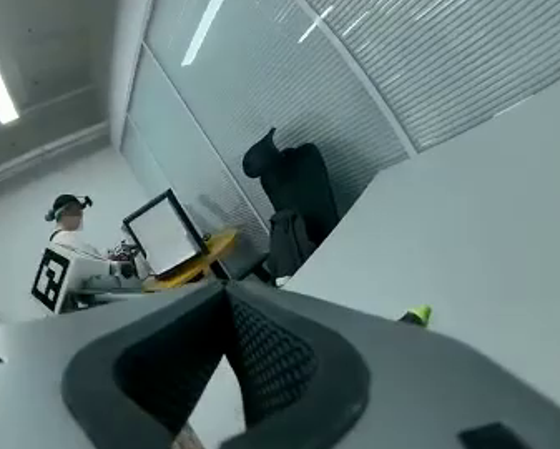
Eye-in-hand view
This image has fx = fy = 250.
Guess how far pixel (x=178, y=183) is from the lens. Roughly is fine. 245 centimeters
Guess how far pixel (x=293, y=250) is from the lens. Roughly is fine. 117 centimeters
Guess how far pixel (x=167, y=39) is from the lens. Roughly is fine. 133 centimeters
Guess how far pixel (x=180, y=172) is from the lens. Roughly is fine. 227 centimeters
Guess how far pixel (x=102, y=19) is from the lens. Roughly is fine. 163 centimeters
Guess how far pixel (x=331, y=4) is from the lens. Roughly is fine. 72 centimeters
